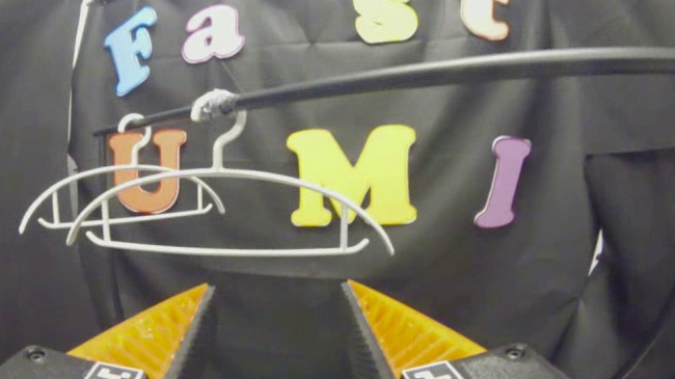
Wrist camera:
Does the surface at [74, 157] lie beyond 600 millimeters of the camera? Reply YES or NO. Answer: YES
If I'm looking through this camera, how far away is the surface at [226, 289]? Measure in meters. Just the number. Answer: 0.855
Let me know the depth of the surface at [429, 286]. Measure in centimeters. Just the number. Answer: 87.5
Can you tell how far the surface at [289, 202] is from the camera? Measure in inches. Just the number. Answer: 33.4
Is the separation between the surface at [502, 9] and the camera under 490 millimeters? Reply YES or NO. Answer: NO
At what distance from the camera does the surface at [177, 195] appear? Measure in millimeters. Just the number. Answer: 782
